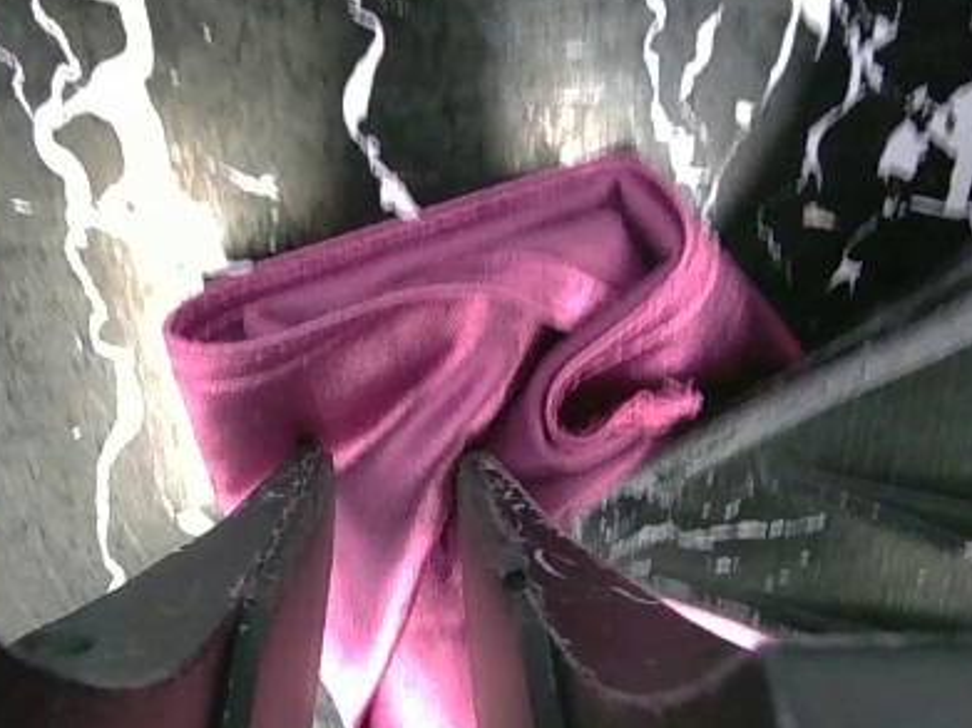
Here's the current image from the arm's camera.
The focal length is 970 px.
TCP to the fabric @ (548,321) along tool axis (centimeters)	1.4
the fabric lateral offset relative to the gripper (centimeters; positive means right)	2.3
